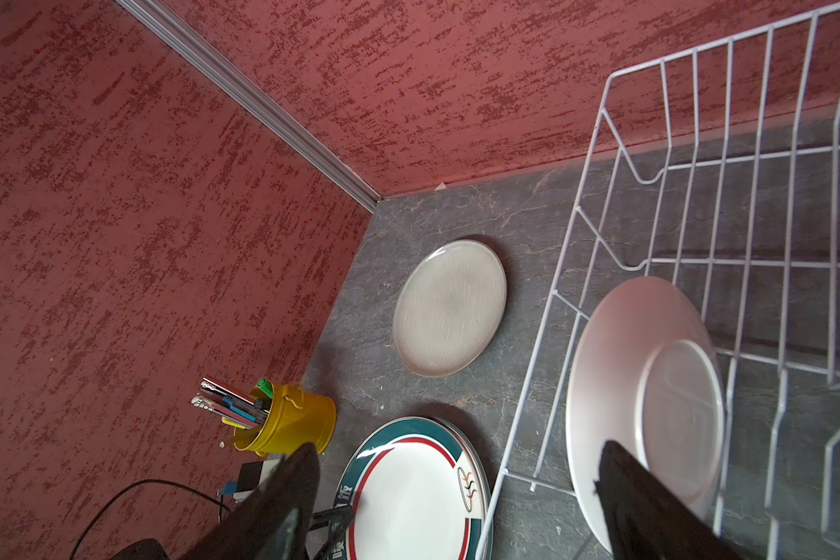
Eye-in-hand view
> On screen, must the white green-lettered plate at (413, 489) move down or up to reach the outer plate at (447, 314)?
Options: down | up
up
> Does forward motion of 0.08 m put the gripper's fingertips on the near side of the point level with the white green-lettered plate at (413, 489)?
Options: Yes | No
Yes
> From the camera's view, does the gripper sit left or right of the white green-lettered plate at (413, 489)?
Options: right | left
right
